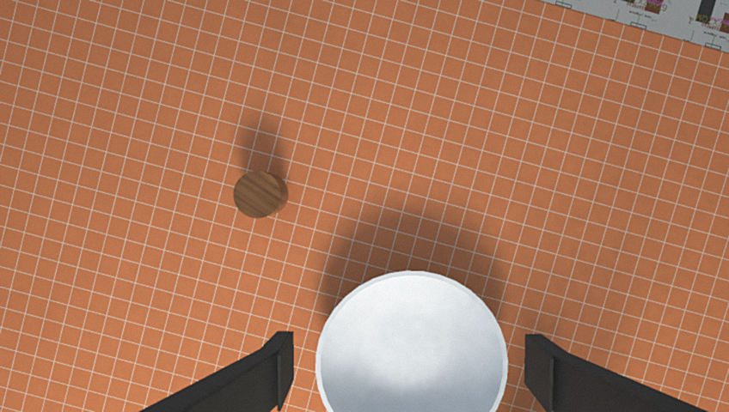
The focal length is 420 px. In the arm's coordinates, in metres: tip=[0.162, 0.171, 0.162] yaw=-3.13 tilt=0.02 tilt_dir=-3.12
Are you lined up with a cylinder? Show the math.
Cylinder: pixel (260, 194)
Where the gripper would land: (391, 289)
Error right in the image: about -0.081 m
Error up in the image: about 0.062 m
Image right, in the arm's axes = (cos(yaw), sin(yaw)) = (cos(-3.13), sin(-3.13)) = (-1.000, -0.012)
Image up, in the arm's axes = (-sin(yaw), cos(yaw)) = (0.012, -1.000)
Move = error right * image right + error up * image up = -0.081 * (-1.000, -0.012) + 0.062 * (0.012, -1.000) = (0.082, -0.061) m
Target = tip + move = (0.162, 0.171) + (0.082, -0.061) = (0.244, 0.110) m
Distance to move = sqrt(0.082^2 + (-0.061)^2) = 0.102 m
Lined up (within 0.02 m)? 0.102 >= 0.02, so no
